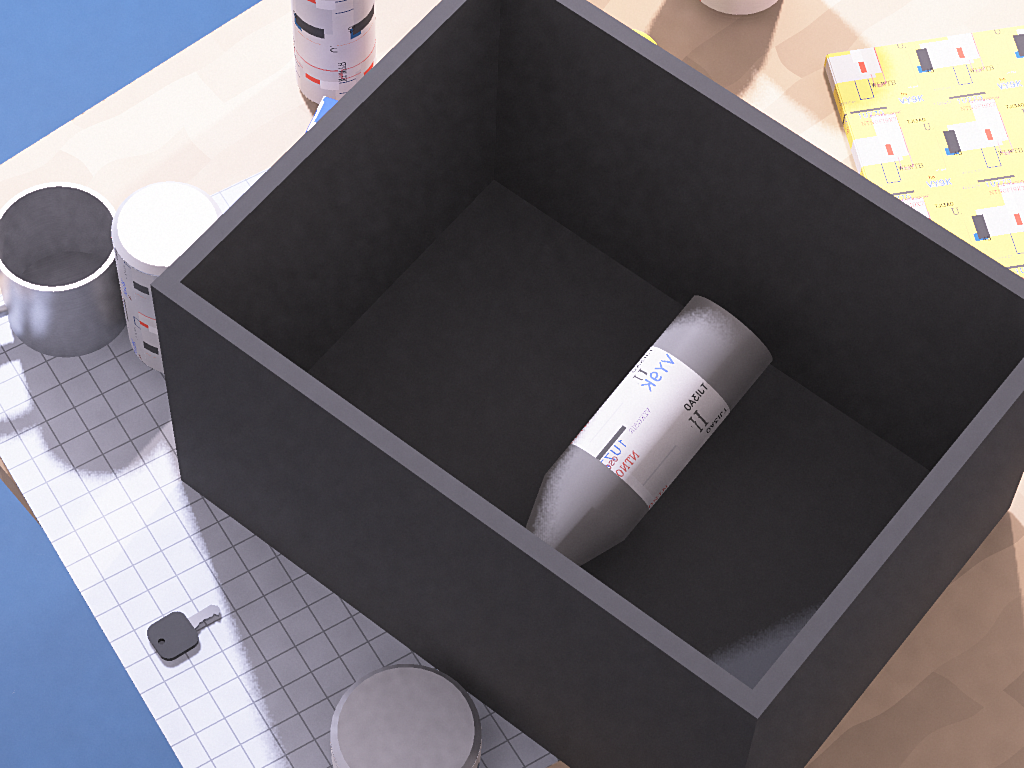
Input: Distance between the key located at (178, 632) and point (797, 274) please
[meters]
Output: 0.42
Input: Tell me the distance between the camera and the bottle located at (647, 431). [meters]
Output: 1.62
Input: How far away from the viewer does point (515, 498) sit, in meters?
Output: 1.69
Input: What's the depth of the key located at (178, 632) in this frame, in meters?
Output: 1.64
Input: Does point (642, 659) fall at a range of less than 2 m from the camera? Answer yes or no.
Output: Yes
